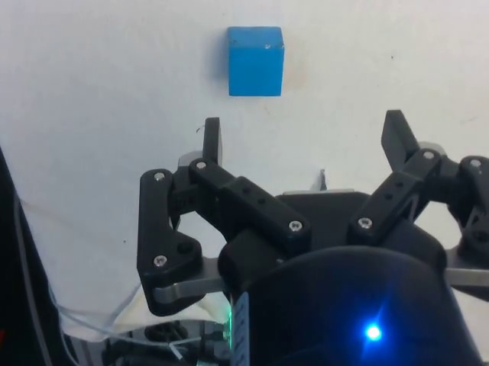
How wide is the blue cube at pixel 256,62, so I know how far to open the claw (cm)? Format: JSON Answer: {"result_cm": 5.1}
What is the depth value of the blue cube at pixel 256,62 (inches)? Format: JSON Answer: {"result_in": 16.7}
